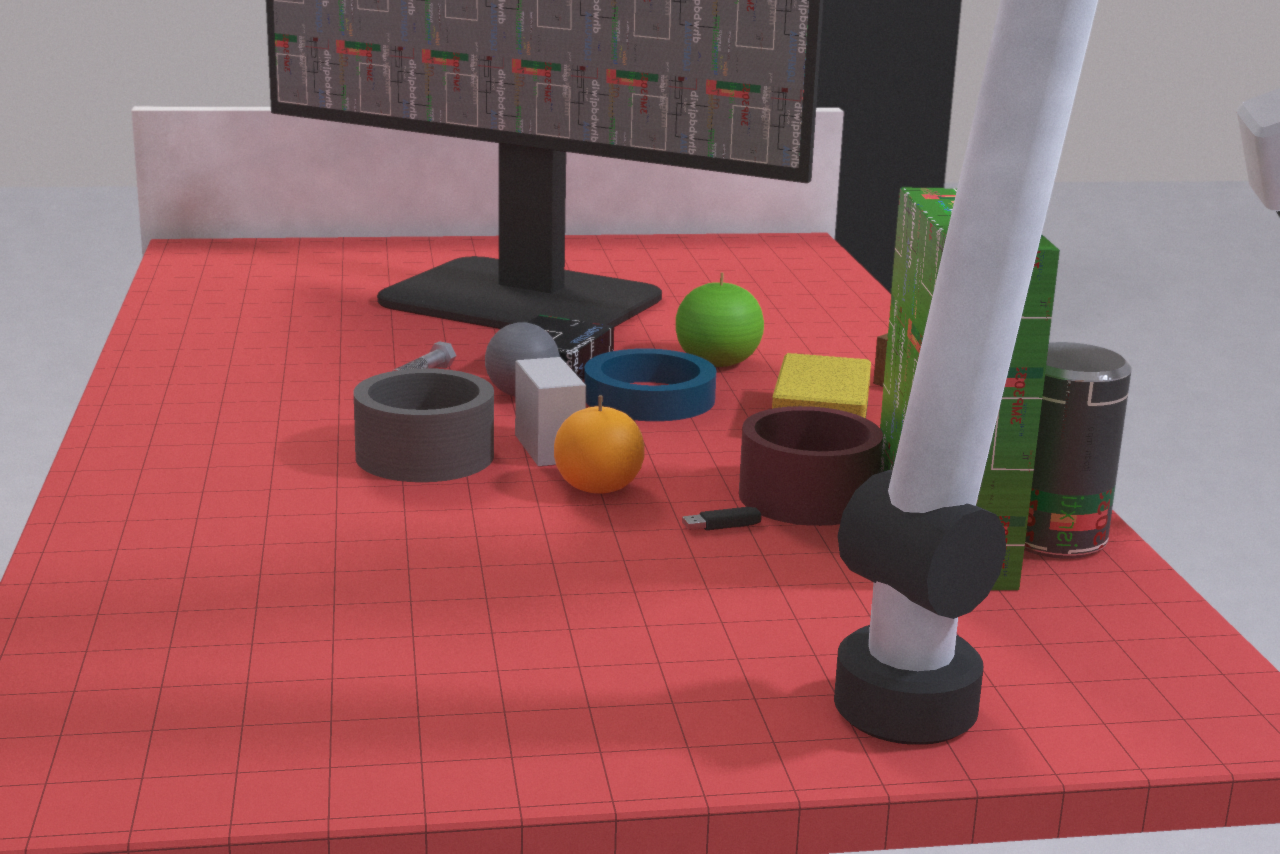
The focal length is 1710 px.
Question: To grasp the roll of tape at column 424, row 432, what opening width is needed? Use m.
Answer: 0.093

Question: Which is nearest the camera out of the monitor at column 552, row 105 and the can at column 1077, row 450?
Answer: can

